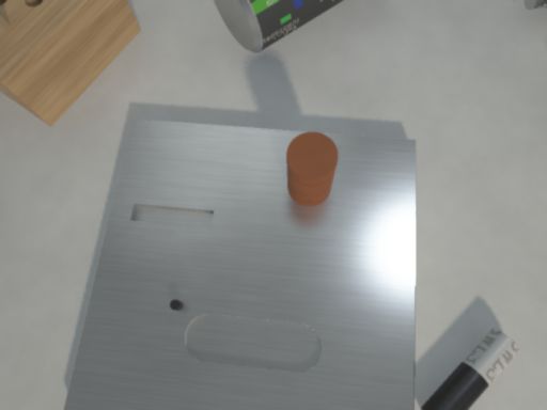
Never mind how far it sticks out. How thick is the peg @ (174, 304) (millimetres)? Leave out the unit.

6

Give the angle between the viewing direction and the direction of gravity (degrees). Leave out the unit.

18

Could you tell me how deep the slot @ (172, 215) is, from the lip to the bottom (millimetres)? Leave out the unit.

7

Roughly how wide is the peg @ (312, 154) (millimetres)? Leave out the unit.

29

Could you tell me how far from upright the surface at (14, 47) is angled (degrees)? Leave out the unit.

90

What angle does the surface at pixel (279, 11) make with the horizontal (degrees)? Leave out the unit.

66

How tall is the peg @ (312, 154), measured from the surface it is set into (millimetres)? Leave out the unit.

49

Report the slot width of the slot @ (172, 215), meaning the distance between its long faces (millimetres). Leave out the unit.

12

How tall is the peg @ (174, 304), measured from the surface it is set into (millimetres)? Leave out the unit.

8

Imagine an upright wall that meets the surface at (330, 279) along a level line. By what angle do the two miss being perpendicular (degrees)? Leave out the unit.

0

